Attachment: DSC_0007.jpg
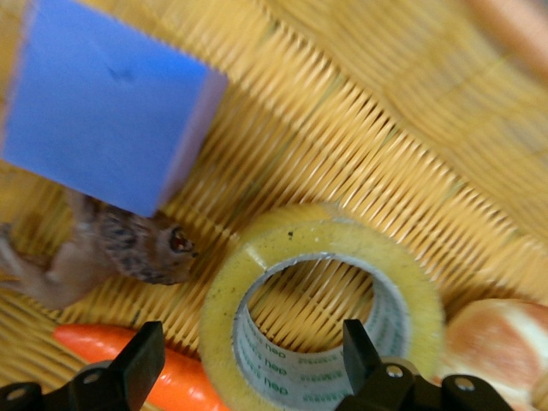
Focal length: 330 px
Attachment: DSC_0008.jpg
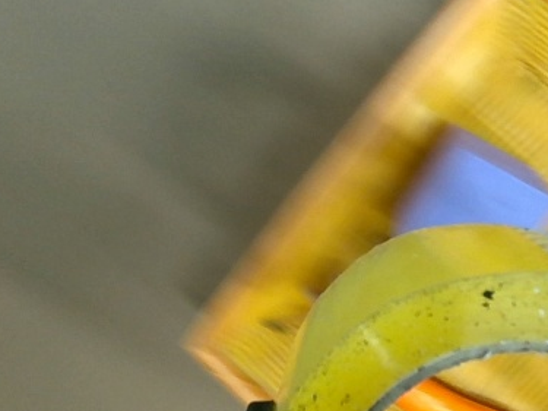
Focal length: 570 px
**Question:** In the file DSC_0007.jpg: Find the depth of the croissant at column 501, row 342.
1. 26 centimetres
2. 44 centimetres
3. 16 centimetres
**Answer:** 3.

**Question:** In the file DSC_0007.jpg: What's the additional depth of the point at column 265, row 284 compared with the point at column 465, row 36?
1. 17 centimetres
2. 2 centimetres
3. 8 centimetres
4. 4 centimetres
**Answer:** 3.

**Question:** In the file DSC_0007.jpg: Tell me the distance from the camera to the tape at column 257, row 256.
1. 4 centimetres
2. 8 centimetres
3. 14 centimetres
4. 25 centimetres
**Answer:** 3.

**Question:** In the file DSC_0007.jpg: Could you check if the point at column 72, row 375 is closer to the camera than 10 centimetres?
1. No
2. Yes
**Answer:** 1.

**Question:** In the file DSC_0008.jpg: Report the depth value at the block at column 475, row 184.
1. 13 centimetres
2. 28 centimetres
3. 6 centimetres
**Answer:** 2.

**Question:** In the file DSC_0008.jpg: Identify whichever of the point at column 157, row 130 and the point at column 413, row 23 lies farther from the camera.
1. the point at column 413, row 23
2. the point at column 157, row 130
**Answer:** 2.

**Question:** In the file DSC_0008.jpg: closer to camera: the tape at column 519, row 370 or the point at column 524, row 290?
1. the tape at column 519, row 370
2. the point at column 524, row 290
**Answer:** 2.

